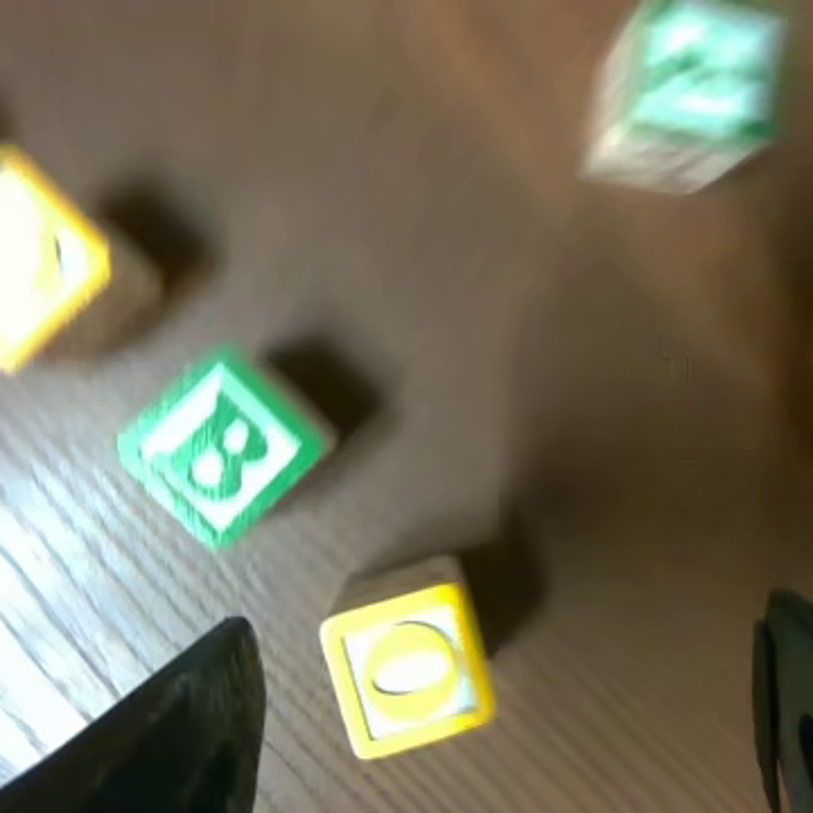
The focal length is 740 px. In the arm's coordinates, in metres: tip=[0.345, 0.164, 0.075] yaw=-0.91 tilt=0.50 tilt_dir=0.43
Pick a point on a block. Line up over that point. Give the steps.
Block: at (400, 640)
Spot straight below the gripper: (458, 591)
Error right in the image ~ -0.012 m
Error up in the image ~ -0.009 m
Image right, in the arm's axes = (cos(yaw), sin(yaw)) = (cos(-0.91), sin(-0.91)) = (0.614, -0.790)
Image up, in the arm's axes = (-sin(yaw), cos(yaw)) = (0.790, 0.614)
Move = error right * image right + error up * image up = -0.012 * (0.614, -0.790) + (-0.009) * (0.790, 0.614) = (-0.014, 0.004) m
Target = tip + move = (0.345, 0.164) + (-0.014, 0.004) = (0.331, 0.168) m
Length of the move = sqrt((-0.014)**2 + 0.004**2) = 0.015 m
Lined up before the move (within 0.02 m)? 0.015 < 0.02, so yes
